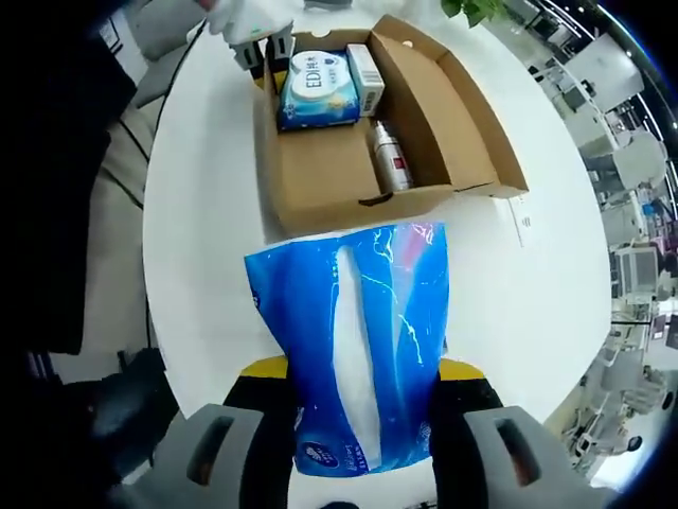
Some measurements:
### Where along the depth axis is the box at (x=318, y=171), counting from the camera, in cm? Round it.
25cm, roughly.

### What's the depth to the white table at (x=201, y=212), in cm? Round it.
22cm.

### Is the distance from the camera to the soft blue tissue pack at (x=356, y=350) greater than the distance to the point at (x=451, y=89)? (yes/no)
No

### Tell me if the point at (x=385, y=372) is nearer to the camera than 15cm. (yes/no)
Yes

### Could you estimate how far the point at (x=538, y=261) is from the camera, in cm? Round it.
Roughly 31cm.

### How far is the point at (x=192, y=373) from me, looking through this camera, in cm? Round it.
Depth: 20cm.

